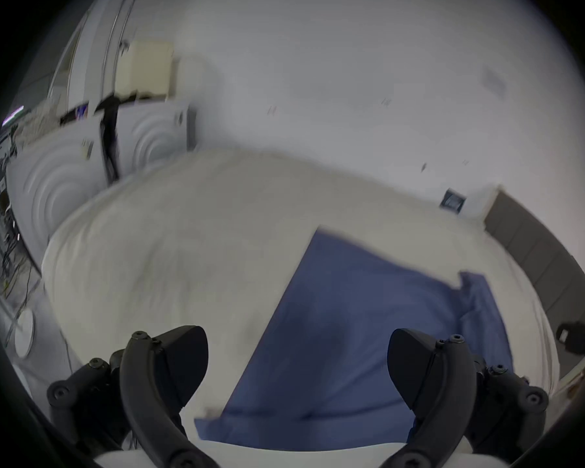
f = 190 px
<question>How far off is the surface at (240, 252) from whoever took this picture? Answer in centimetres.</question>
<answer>37.0 cm</answer>
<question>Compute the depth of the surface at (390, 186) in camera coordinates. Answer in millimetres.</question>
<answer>1022 mm</answer>
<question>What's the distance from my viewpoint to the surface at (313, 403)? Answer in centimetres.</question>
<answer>17.3 cm</answer>
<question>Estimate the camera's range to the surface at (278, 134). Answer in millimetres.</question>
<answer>1066 mm</answer>
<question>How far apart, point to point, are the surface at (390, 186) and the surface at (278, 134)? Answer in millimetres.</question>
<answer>765 mm</answer>
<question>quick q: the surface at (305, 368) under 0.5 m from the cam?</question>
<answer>yes</answer>
